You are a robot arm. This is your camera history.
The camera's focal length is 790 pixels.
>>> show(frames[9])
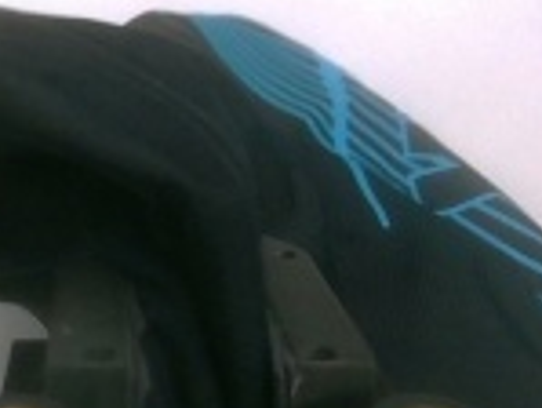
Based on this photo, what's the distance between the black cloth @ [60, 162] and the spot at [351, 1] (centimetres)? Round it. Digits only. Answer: 25
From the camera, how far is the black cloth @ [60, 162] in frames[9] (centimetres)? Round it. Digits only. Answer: 10
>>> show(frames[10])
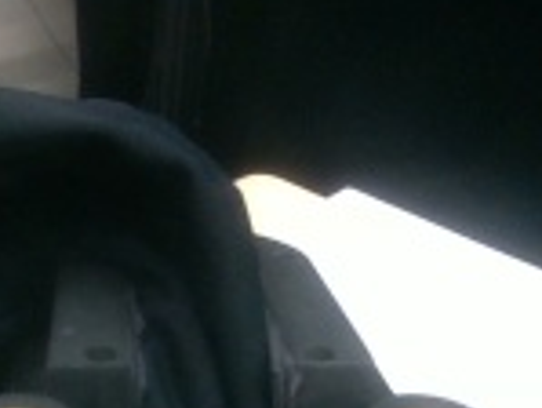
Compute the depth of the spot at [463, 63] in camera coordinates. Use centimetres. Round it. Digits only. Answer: 111
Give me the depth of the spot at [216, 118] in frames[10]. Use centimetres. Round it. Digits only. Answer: 152
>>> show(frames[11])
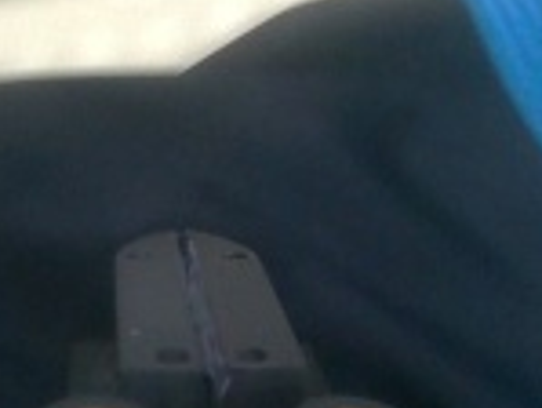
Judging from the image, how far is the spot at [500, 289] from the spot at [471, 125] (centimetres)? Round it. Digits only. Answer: 4
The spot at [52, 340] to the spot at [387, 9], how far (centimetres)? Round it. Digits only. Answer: 10
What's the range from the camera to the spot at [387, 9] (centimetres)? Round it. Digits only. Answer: 18
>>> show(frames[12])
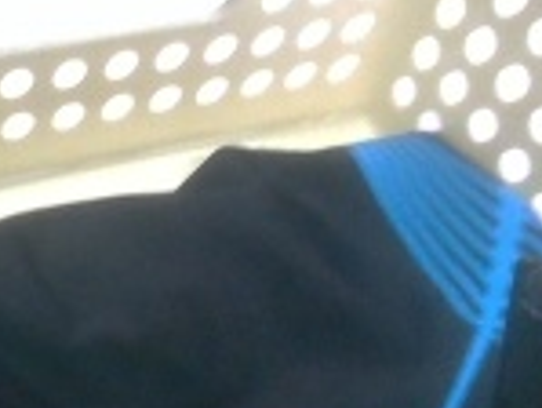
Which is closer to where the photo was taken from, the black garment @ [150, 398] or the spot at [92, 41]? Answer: black garment @ [150, 398]
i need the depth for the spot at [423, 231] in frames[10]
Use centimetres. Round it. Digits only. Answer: 73
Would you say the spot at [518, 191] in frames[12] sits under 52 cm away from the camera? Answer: Yes.
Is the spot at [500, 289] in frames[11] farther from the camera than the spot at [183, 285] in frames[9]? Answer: Yes.
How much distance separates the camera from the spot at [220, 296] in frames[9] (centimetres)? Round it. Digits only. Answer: 9
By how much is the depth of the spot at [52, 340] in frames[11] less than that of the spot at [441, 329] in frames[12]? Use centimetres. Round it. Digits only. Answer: 8
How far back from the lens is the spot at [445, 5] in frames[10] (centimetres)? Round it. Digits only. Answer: 111
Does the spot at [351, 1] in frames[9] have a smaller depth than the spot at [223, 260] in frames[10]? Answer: No.
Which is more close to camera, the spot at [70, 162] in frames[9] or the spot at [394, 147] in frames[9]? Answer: spot at [70, 162] in frames[9]
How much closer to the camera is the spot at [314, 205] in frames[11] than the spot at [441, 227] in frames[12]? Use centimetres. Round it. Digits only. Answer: 7
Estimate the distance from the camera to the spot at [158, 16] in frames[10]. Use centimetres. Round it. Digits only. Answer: 156
